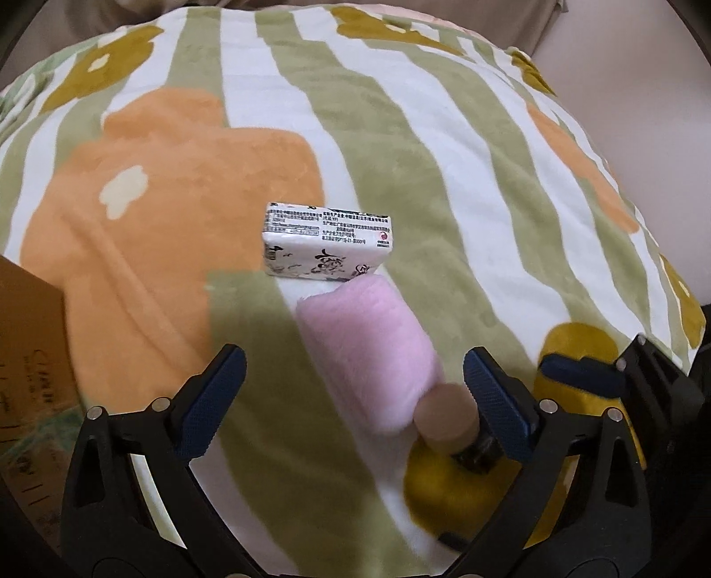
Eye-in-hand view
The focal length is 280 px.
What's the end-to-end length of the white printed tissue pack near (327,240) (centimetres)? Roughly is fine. Probably 6 centimetres.
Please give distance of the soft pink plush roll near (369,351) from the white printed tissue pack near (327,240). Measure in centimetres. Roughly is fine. I'd say 5 centimetres.
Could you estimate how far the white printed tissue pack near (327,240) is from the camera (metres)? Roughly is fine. Around 0.12 metres.
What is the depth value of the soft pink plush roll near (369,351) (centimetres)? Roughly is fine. I'd say 12 centimetres.
